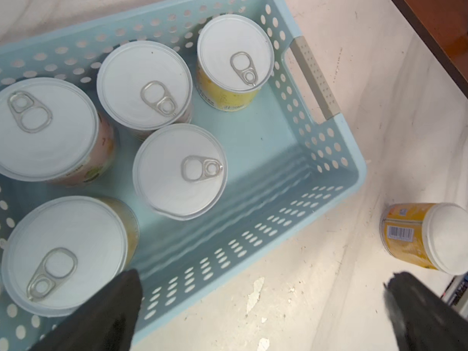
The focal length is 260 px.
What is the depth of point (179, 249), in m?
0.258
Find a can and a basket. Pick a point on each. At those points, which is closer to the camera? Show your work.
Can: at (234, 45), depth ~ 25.1 cm
Basket: at (295, 161), depth ~ 31.2 cm
Depths: 25.1 < 31.2
Closer to the camera: can
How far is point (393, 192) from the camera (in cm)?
34.4
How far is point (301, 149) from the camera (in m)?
0.315
